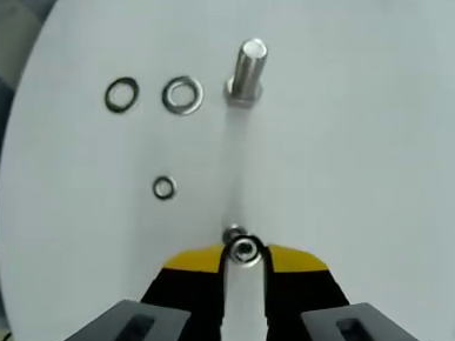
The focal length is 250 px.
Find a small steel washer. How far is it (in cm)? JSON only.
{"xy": [180, 81], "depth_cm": 21.2}
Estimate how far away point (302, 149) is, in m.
0.207
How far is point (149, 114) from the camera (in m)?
0.202
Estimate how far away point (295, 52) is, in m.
0.234
